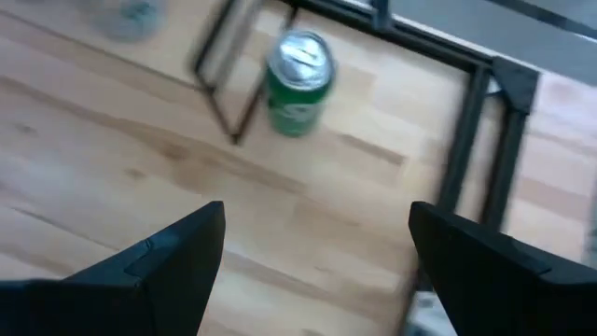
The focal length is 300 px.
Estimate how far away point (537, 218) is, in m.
0.348
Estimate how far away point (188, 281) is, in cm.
7.7
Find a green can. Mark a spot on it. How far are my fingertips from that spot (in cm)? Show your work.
Where the fingertips would meet: pixel (327, 218), depth ≈ 10.9 cm
Green can: pixel (301, 69), depth ≈ 24.2 cm
Forward = object depth − fingertip depth = 24.2 − 10.9 = 13.3 cm
Right of the fingertips ≈ -0.8 cm
Down from the fingertips ≈ -9.6 cm
Total distance = √(forward² + right² + down²) = √(13.3² + (-0.8)² + (-9.6)²) = 16.4 cm
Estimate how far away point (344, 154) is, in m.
0.362
